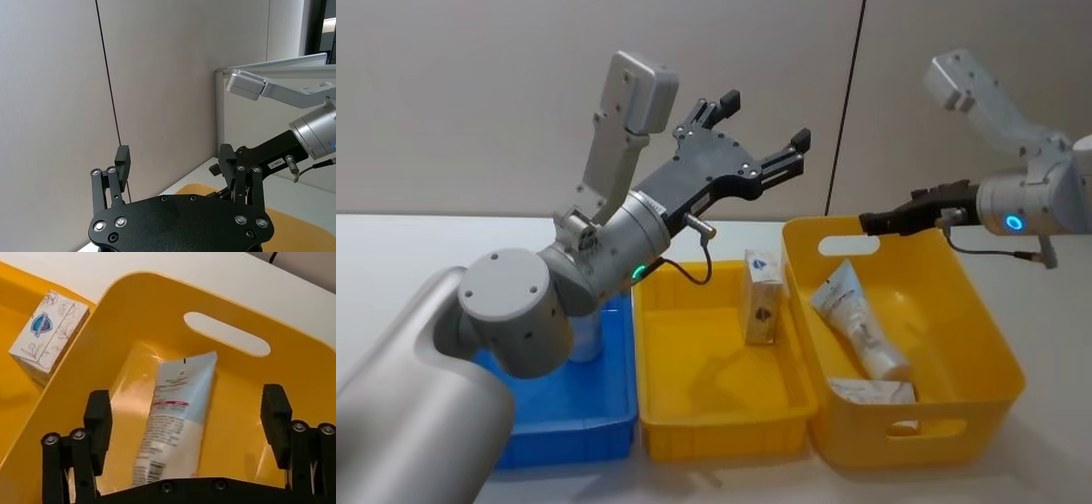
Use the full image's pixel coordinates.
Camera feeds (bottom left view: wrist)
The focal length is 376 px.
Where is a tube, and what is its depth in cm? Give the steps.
Location: (175, 421)
Edges: (148, 414), (204, 425)
Apparent span = √((204 - 148)² + (425 - 414)²) = 57 px
Physical span ≈ 5.2 cm
Depth = focal length · physical span / apparent span = 376 · 5.2 / 57 = 34.3 cm
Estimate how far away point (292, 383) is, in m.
0.326
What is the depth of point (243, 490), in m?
0.118
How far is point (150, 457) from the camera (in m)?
0.323
